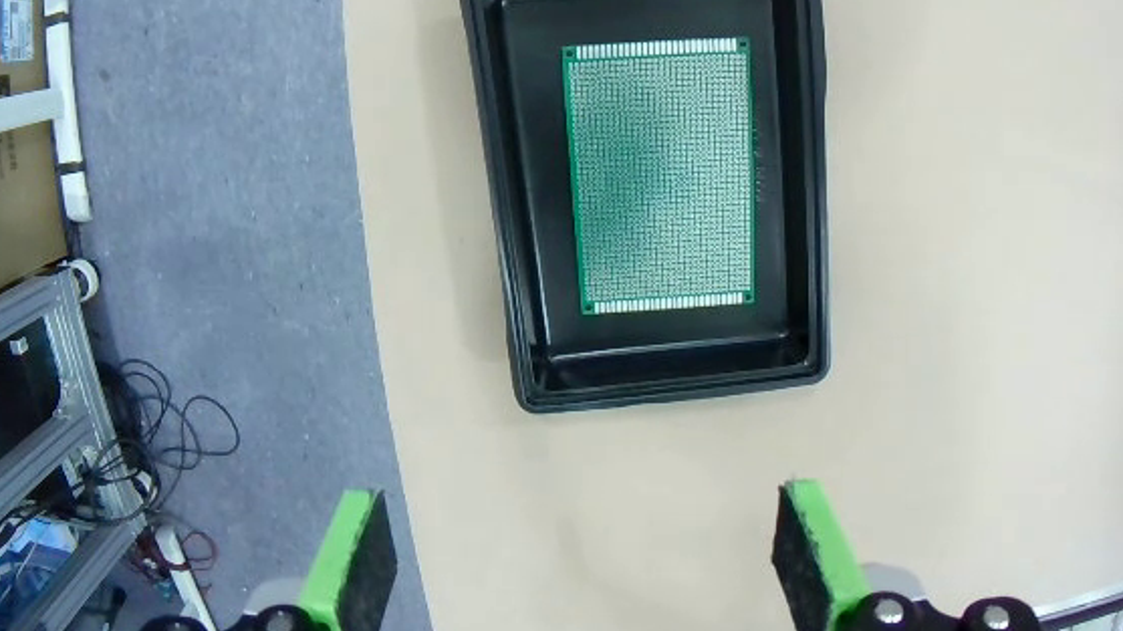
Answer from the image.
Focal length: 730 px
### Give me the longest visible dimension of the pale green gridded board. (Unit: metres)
0.119 metres

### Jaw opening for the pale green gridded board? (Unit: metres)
0.079 metres

